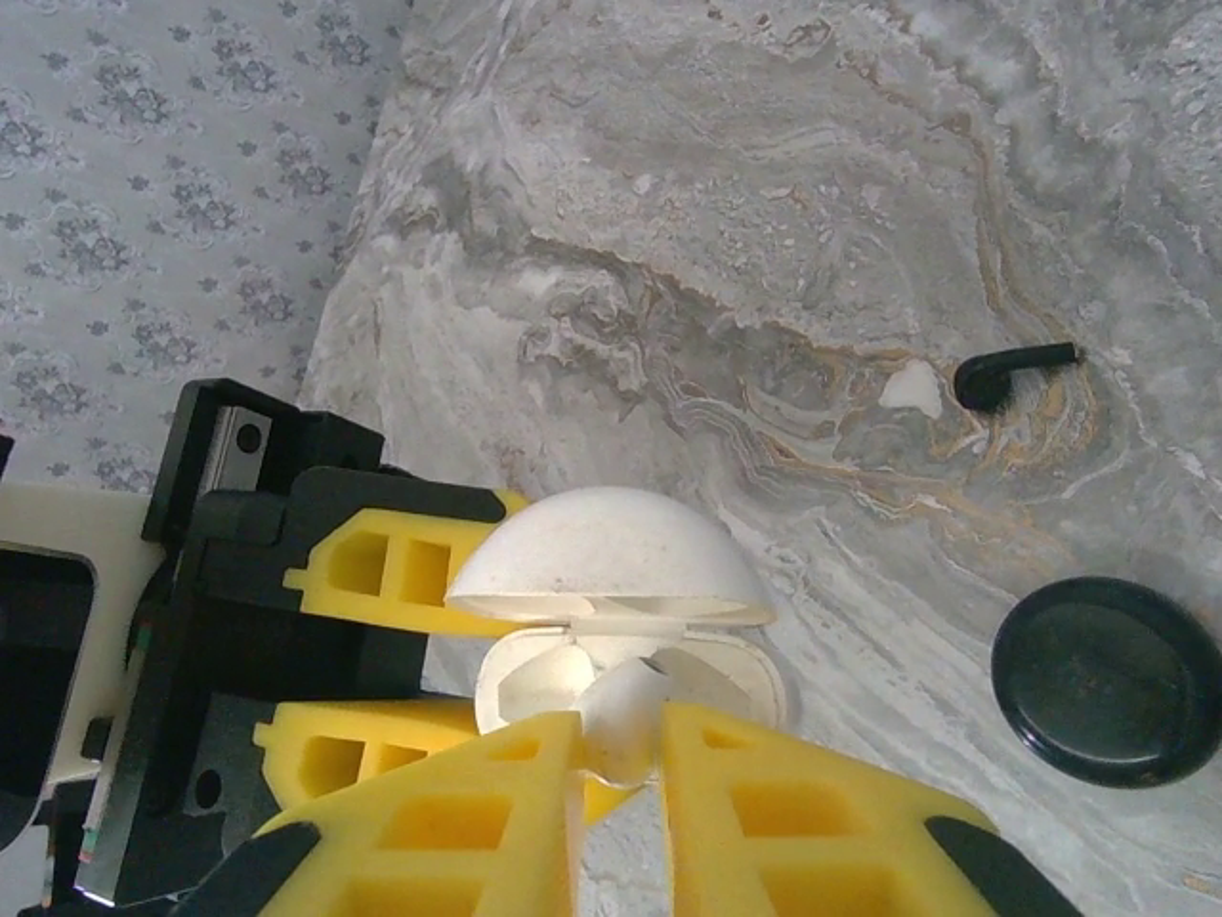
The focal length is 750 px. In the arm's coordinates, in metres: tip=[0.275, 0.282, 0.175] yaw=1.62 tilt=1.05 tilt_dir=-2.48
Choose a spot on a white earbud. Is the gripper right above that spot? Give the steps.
White earbud: pixel (634, 713)
Going straight down, the gripper lands at: (622, 741)
Gap right in the picture ≈ 0.004 m
Gap up in the picture ≈ 0.004 m
Picture right, in the arm's axes = (cos(yaw), sin(yaw)) = (cos(1.62), sin(1.62)) = (-0.049, 0.999)
Picture up, in the arm's axes = (-sin(yaw), cos(yaw)) = (-0.999, -0.049)
Move = gap right × picture right + gap up × picture up = 0.004 × (-0.049, 0.999) + 0.004 × (-0.999, -0.049) = (-0.004, 0.004) m
Goal = tip + move = (0.275, 0.282) + (-0.004, 0.004) = (0.271, 0.286) m
Distance to move = √((-0.004)² + 0.004²) = 0.006 m
Lined up (within 0.02 m)? 0.006 < 0.02, so yes
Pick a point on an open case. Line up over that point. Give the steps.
Open case: pixel (608, 554)
Going straight down, the gripper lands at: (622, 741)
Gap right in the picture ≈ 0.004 m
Gap up in the picture ≈ 0.023 m
Picture right, in the arm's axes = (cos(yaw), sin(yaw)) = (cos(1.62), sin(1.62)) = (-0.049, 0.999)
Picture up, in the arm's axes = (-sin(yaw), cos(yaw)) = (-0.999, -0.049)
Move = gap right × picture right + gap up × picture up = 0.004 × (-0.049, 0.999) + 0.023 × (-0.999, -0.049) = (-0.023, 0.003) m
Goal = tip + move = (0.275, 0.282) + (-0.023, 0.003) = (0.252, 0.285) m
Distance to move = √((-0.023)² + 0.003²) = 0.023 m
Lined up before the move (within 0.02 m)? 0.023 ≥ 0.02, so no
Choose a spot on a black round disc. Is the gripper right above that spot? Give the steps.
Black round disc: pixel (1106, 677)
Going straight down, the gripper lands at: (622, 741)
Gap right in the picture ≈ 0.022 m
Gap up in the picture ≈ 0.011 m
Picture right, in the arm's axes = (cos(yaw), sin(yaw)) = (cos(1.62), sin(1.62)) = (-0.049, 0.999)
Picture up, in the arm's axes = (-sin(yaw), cos(yaw)) = (-0.999, -0.049)
Move = gap right × picture right + gap up × picture up = 0.022 × (-0.049, 0.999) + 0.011 × (-0.999, -0.049) = (-0.012, 0.021) m
Goal = tip + move = (0.275, 0.282) + (-0.012, 0.021) = (0.263, 0.303) m
Distance to move = √((-0.012)² + 0.021²) = 0.024 m
Lined up (within 0.02 m)? 0.024 ≥ 0.02, so no
